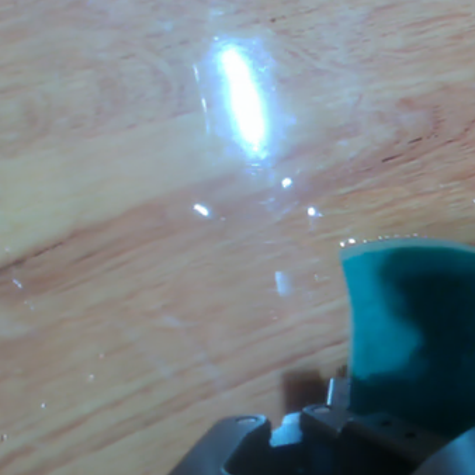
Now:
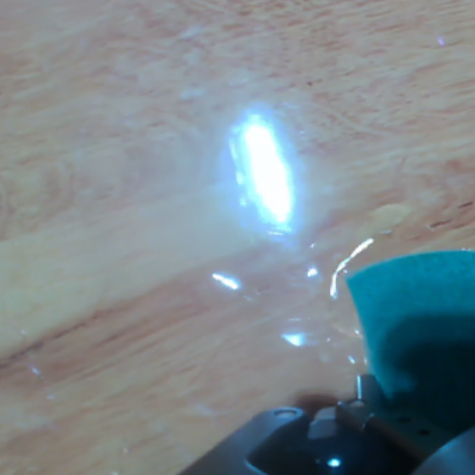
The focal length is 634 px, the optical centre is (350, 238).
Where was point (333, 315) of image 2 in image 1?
[291, 239]
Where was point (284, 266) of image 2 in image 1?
[247, 193]
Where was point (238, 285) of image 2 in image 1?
[206, 213]
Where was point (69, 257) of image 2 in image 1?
[47, 181]
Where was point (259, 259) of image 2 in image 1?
[224, 186]
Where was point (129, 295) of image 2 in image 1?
[104, 217]
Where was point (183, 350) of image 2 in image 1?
[154, 268]
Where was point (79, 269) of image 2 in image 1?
[56, 192]
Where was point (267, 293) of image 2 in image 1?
[231, 218]
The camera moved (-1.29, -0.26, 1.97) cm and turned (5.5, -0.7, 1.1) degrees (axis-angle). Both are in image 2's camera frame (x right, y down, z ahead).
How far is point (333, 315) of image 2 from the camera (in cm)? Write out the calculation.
Match in image 1: (291, 239)
Lens distortion: small
Corrected for the turn = (291, 239) rotated by (-5.5, 0.7, -1.1) degrees = (299, 301)
Disparity in x = 299 − 333 = -34 px
Pixels from centre = 299 − 350 = -51 px
Depth = (focal length × move right − pixels from centre × move ahead) / disparity = (634 × (-1.29) − (-51) × 1.97) / (-34) = (-817.86 − (-100.47)) / (-34) = -717.39 / (-34) = 21.1 cm
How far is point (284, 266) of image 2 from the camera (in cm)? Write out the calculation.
Match in image 1: (247, 193)
Lens distortion: small
Corrected for the turn = (247, 193) rotated by (-5.5, 0.7, -1.1) degrees = (255, 256)
Disparity in x = 255 − 284 = -29 px
Pixels from centre = 255 − 350 = -95 px
Depth = (focal length × move right − pixels from centre × move ahead) / disparity = (634 × (-1.29) − (-95) × 1.97) / (-29) = (-817.86 − (-187.15)) / (-29) = -630.71 / (-29) = 21.7 cm
